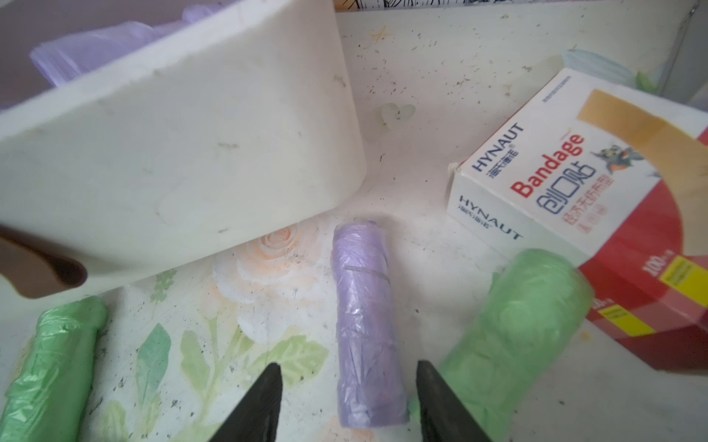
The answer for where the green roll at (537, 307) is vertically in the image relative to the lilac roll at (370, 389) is up.
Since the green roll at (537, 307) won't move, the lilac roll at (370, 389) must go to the right in the image to meet it.
